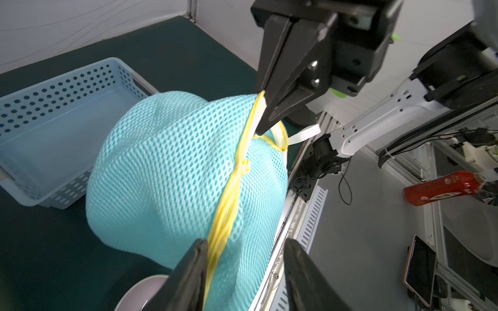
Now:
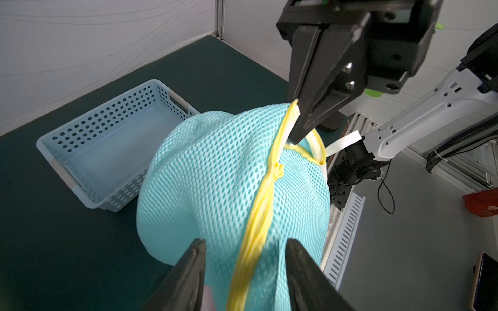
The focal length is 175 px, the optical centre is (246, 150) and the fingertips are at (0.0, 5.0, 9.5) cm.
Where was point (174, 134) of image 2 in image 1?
[129, 118]
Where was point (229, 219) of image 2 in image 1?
[196, 215]
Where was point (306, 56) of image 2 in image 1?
[276, 48]
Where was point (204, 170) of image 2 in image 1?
[167, 164]
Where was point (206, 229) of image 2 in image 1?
[171, 225]
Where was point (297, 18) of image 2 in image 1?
[270, 6]
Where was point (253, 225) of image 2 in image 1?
[219, 219]
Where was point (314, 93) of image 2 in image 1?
[280, 87]
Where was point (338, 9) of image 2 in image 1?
[310, 5]
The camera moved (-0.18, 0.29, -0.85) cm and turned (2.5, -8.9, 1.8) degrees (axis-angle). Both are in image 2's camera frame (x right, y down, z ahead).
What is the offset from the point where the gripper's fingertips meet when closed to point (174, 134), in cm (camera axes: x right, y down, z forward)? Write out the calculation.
Match in image 1: (129, 118)
Lens distortion: small
Without the rotation = (129, 118) rotated by (-2.5, 8.9, -1.8) degrees = (165, 131)
Parallax in x = 165 − 174 = -9 px, too small to triangulate
Depth ≈ 14.6 cm
Right of the camera = (x − centre x) × depth ÷ focal length = (174 − 246) × 14.6 ÷ 175 = -6.0 cm
Down from the camera = (y − centre y) × depth ÷ focal length = (134 − 150) × 14.6 ÷ 175 = -1.3 cm
Offset = (right, down, depth) − fingertips = (-6.0, -1.3, 14.6) − (0.0, 5.0, 9.5) = (-6.0, -6.3, 5.1) cm
Between the fingers? no
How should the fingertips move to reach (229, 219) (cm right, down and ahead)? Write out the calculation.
Match in image 1: (196, 215)
Lens distortion: small
Without the rotation = (196, 215) rotated by (-2.5, 8.9, -1.8) degrees = (226, 223)
Parallax in y = 223 − 219 = 4 px, too small to triangulate
Depth ≈ 9.9 cm
Right of the camera ≈ -0.9 cm
Down from the camera ≈ 3.7 cm
Offset = (right, down, depth) − fingertips = (-0.9, 3.7, 9.9) − (0.0, 5.0, 9.5) = (-0.9, -1.3, 0.4) cm
Between the fingers? maybe
